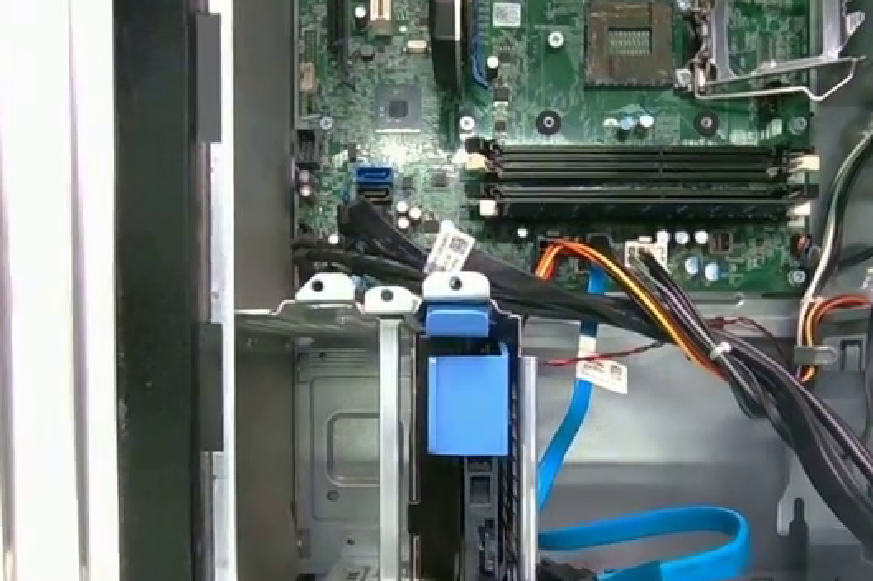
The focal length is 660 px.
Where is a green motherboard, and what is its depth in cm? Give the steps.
Pixel: (570, 58)
Edges: (299, 127), (811, 132)
Apparent size = sqrt((811 - 299)**2 + (132 - 127)**2) = 512 px
True size ~ 24.4 cm
Distance from the camera = focal length * true size / apparent size = 660 * 24.4 / 512 = 31.5 cm
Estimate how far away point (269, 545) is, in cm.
26.2
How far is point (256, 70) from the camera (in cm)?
24.8
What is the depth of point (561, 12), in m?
0.31
